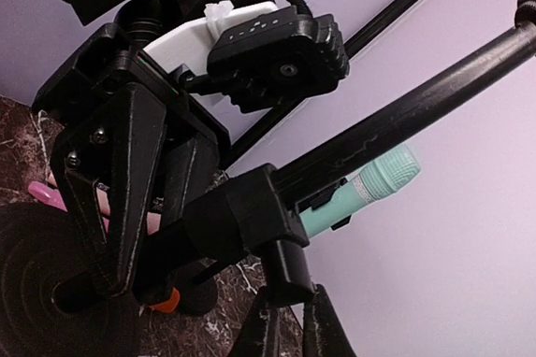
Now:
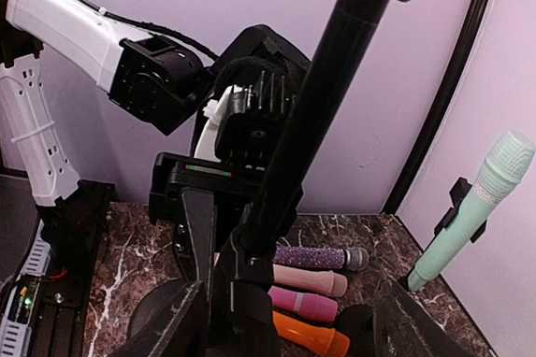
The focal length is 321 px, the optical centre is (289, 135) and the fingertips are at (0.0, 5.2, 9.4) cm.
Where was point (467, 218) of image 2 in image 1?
[337, 207]
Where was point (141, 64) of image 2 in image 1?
out of view
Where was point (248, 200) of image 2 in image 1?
[194, 134]
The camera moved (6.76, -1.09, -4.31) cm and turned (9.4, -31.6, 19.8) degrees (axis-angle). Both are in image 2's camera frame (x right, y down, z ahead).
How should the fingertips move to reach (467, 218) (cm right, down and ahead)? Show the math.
Same point in image 1: (337, 207)
Lens distortion: too large to triangulate
Estimated depth: about 28.8 cm
Right of the camera: about 18.3 cm
Down from the camera: about 8.5 cm
From the fingertips = (right, down, depth) - fingertips = (18.3, 8.5, 28.8) - (0.0, 5.2, 9.4) = (18.3, 3.3, 19.4) cm
If I closed now, would that point be between the fingertips? no
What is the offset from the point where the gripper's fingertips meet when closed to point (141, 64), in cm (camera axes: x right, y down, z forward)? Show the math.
Same point in image 1: out of view, so can't triangulate
Estimated depth: about 23.9 cm
Right of the camera: about -12.1 cm
Down from the camera: about -5.8 cm
From the fingertips = (right, down, depth) - fingertips = (-12.1, -5.8, 23.9) - (0.0, 5.2, 9.4) = (-12.1, -11.0, 14.5) cm
If I closed now, would that point be between the fingertips? no
